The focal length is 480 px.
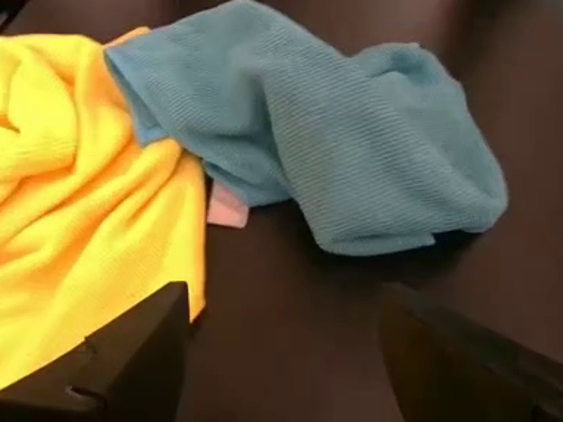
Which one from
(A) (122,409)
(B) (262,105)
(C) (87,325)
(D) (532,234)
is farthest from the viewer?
(D) (532,234)

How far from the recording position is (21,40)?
0.252 m

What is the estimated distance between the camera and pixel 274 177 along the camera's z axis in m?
0.230

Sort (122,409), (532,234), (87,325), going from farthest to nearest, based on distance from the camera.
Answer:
(532,234), (87,325), (122,409)

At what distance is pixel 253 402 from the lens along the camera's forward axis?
198mm

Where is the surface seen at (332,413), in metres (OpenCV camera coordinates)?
(0.021, 0.084, 0.198)

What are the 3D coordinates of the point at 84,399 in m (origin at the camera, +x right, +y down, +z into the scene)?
(-0.024, 0.022, 0.055)

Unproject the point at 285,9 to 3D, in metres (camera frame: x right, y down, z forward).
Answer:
(0.002, -0.137, 0.327)

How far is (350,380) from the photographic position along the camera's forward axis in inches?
8.07

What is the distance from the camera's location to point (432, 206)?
213 mm

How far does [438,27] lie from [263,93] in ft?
0.557

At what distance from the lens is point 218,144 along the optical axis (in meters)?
0.233

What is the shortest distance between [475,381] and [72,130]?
0.695ft

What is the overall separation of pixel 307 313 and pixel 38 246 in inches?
4.93

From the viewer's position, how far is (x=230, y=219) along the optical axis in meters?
0.239

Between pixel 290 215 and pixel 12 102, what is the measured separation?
150 millimetres

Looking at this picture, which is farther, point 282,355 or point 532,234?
point 532,234

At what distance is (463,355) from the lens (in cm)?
7.5

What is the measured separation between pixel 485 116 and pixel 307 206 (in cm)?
13.7

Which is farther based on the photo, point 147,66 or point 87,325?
point 147,66

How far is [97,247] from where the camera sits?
0.209 meters

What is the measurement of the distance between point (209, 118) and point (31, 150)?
0.274 ft

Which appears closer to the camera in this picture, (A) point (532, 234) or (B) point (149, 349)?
(B) point (149, 349)
